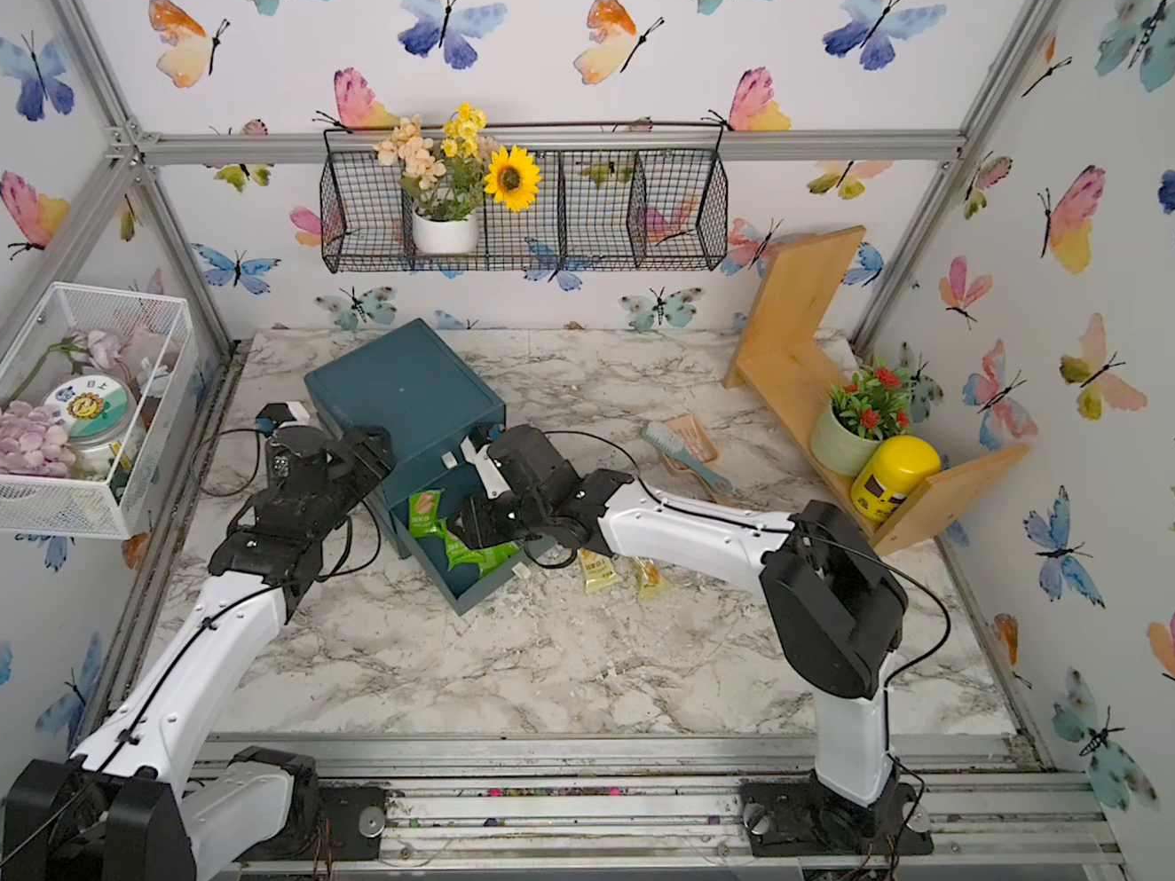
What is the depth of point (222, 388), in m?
1.218
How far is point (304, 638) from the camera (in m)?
0.894
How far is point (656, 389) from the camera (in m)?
1.163
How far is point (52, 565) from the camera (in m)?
0.830
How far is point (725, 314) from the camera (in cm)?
121.0
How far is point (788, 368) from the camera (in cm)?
109.6
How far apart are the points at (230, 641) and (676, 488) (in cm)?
71.3
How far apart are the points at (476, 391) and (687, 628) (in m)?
0.427
